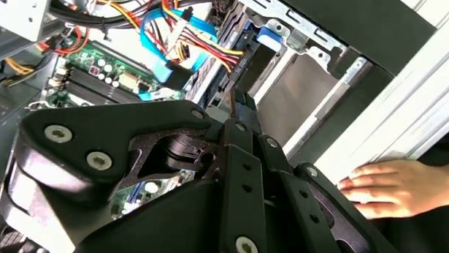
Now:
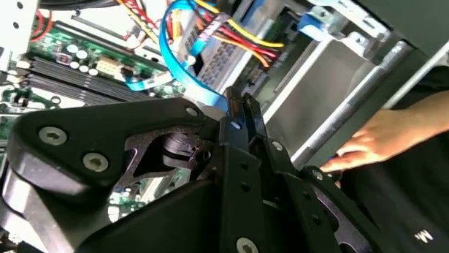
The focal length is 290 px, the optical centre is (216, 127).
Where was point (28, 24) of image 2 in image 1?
[39, 19]
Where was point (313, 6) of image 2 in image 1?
[267, 19]
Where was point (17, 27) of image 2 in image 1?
[31, 21]
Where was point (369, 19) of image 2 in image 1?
[319, 32]
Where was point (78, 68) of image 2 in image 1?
[104, 79]
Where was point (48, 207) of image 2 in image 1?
on the gripper
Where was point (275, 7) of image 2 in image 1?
[242, 23]
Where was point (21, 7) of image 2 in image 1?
[35, 7]
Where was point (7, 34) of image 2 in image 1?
[24, 26]
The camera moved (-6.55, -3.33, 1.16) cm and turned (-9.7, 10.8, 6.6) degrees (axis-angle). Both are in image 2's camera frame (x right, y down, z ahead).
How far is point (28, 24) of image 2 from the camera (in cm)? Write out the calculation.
In image 1: (39, 19)
Lens distortion: small
With the camera's turn undone = (39, 19) rotated by (9.7, -10.8, -6.6) degrees = (-86, -34)
Disparity in x = -86 − 28 = -114 px
Pixels from centre = -86 − 216 = -302 px
Depth = (focal length × move right − pixels from centre × move ahead) / disparity = (290 × (-6.55) − (-302) × 1.16) / (-114) = (-1899.5 − (-350.32)) / (-114) = -1549.18 / (-114) = 13.6 cm
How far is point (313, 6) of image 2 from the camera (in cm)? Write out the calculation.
In image 1: (267, 19)
Lens distortion: small
With the camera's turn undone = (267, 19) rotated by (9.7, -10.8, -6.6) degrees = (197, -42)
Disparity in x = 197 − 313 = -116 px
Pixels from centre = 197 − 216 = -19 px
Depth = (focal length × move right − pixels from centre × move ahead) / disparity = (290 × (-6.55) − (-19) × 1.16) / (-116) = (-1899.5 − (-22.04)) / (-116) = -1877.46 / (-116) = 16.2 cm
